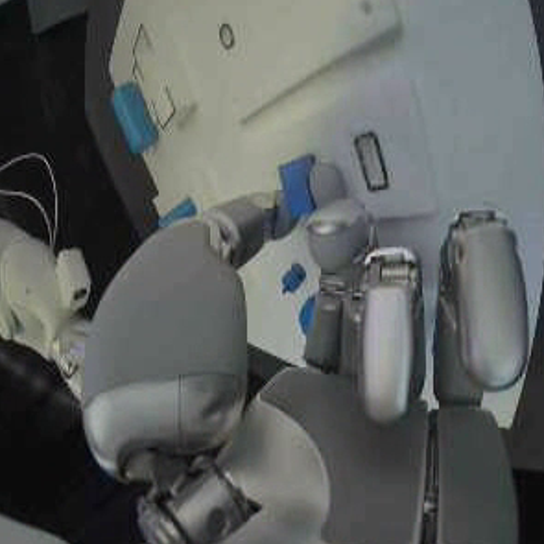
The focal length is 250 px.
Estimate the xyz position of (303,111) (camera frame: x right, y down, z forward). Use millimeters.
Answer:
(15, -66, 117)

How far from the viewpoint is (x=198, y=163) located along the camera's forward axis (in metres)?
0.210

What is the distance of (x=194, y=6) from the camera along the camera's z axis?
0.118 meters

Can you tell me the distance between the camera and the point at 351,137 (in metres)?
0.106

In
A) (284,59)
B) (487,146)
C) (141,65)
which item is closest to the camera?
(487,146)

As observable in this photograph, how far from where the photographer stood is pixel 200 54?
0.138 m

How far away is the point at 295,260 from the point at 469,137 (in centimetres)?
13.8

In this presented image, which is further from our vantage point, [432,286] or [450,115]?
[432,286]

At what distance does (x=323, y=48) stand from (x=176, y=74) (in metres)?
0.122

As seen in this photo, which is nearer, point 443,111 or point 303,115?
point 443,111

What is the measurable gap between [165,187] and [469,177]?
304 millimetres

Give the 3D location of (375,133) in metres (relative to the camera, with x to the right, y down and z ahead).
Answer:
(0.046, -0.049, 0.097)

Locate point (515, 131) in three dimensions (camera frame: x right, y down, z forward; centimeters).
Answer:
(9.2, -3.9, 5.9)

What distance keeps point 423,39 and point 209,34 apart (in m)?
0.123

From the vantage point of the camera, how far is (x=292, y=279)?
186 millimetres

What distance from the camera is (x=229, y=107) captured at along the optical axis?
0.149 m

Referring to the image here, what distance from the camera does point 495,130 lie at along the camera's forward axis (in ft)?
0.213

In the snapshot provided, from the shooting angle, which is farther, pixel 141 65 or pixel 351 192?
pixel 141 65

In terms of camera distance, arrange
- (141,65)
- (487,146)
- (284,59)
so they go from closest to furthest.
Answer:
(487,146) → (284,59) → (141,65)

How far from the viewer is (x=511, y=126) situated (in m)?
0.060

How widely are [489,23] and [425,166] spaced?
2.17 inches

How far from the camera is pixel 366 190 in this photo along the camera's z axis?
0.375ft
